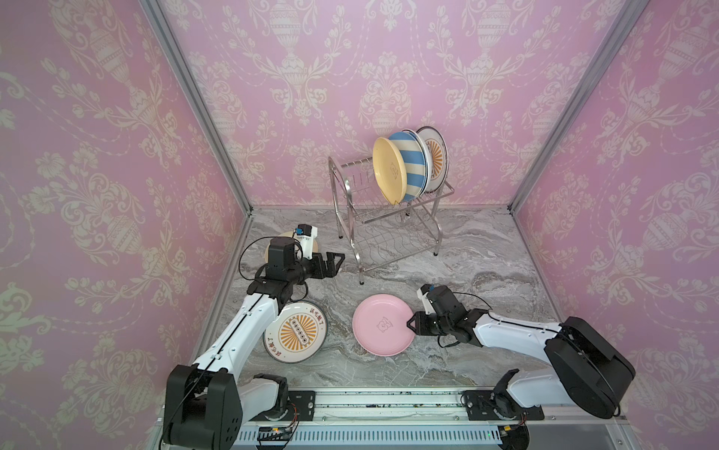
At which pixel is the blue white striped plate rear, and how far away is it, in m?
(416, 167), 0.790 m
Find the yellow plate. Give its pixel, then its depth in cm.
(390, 174), 86.0 cm
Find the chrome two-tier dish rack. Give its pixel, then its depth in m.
(379, 233), 1.076 m
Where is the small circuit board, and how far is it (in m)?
(265, 432), 0.745 m
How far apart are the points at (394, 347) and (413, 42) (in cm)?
88.6
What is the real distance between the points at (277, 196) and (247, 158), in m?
0.211
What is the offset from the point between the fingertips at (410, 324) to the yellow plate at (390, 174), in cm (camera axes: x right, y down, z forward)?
-6.8, -47.3, -2.9
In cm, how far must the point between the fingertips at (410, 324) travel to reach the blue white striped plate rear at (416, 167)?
48.7
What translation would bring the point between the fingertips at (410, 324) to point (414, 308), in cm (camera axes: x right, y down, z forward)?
2.1, -3.8, 5.3
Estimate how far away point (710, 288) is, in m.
0.560
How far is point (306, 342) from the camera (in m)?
0.861
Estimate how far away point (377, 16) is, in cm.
73.5
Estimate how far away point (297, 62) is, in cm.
82.1
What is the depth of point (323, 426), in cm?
72.8
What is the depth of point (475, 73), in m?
0.843
